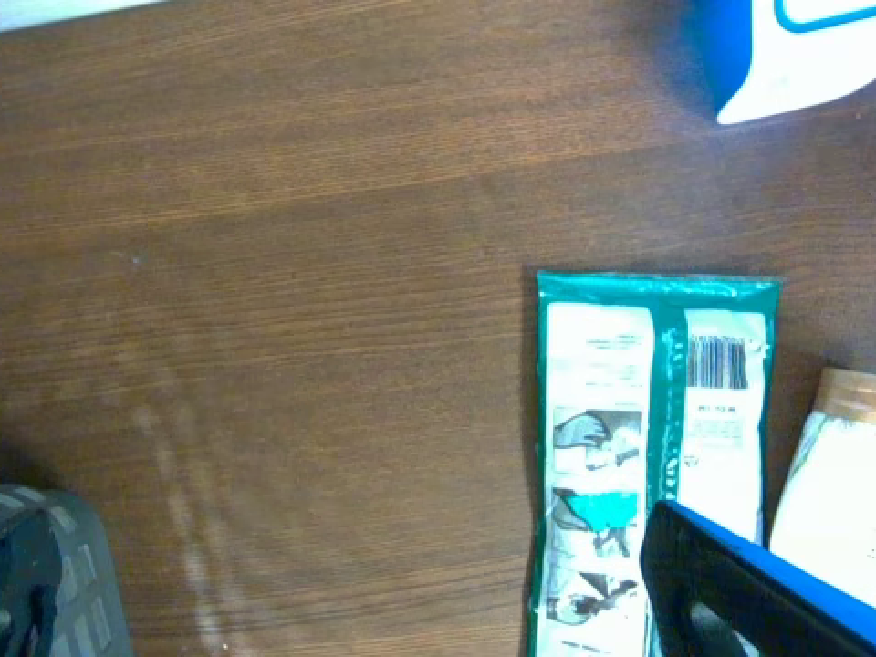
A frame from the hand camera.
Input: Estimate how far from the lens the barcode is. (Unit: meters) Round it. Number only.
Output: 0.34
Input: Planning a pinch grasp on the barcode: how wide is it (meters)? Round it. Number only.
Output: 0.03
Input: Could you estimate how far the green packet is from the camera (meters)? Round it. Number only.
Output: 0.35
